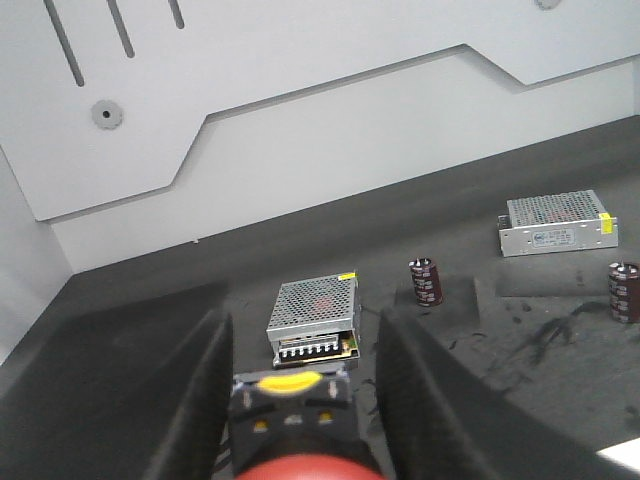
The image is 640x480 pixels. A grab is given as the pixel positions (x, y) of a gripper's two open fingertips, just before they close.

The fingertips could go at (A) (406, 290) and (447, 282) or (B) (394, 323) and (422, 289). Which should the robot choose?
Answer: A

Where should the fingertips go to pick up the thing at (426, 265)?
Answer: [[405, 290], [448, 283]]

